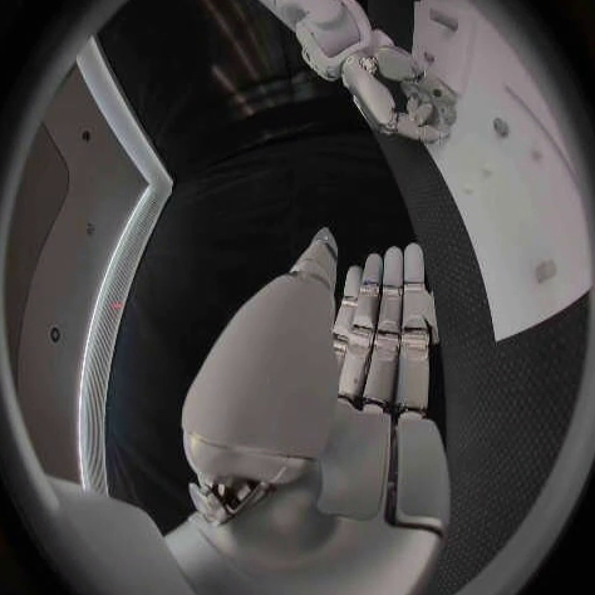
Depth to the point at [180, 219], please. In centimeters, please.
125.8 cm.

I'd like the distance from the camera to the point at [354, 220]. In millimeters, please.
806 mm.

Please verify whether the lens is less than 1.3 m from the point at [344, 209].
Yes.

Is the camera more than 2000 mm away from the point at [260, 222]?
No.

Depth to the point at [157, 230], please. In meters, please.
1.329 m.

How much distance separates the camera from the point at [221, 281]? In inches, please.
34.5 in.

